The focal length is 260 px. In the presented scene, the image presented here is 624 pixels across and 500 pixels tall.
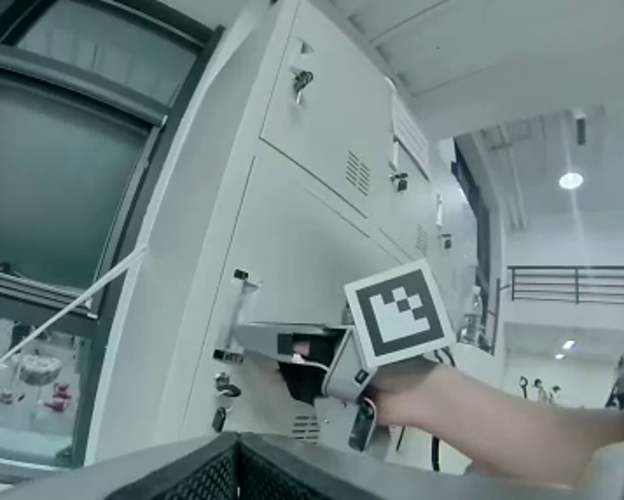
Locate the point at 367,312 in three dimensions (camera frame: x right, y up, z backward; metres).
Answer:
(0.041, -0.043, -0.189)

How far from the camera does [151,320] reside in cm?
32.3

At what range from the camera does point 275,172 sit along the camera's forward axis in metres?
0.359

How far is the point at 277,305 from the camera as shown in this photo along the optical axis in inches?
13.02

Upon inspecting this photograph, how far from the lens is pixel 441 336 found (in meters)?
0.173

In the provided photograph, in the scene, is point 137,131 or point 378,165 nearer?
point 378,165

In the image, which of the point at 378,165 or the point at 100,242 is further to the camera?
the point at 100,242

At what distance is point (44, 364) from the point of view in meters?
0.654

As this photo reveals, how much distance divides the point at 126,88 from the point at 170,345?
111.1 centimetres

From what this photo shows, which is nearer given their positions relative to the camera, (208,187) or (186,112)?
(208,187)

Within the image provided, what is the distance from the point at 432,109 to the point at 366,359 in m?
2.012

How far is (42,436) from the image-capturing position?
0.545m

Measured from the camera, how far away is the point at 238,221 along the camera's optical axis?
1.001 ft

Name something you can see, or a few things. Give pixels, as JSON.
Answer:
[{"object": "dark-framed window", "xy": [7, 208]}]

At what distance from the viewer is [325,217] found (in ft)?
1.384

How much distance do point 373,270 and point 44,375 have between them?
50.81 inches

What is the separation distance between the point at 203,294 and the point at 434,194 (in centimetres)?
76.4

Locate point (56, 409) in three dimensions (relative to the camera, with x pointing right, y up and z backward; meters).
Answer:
(-1.045, -0.652, -0.633)
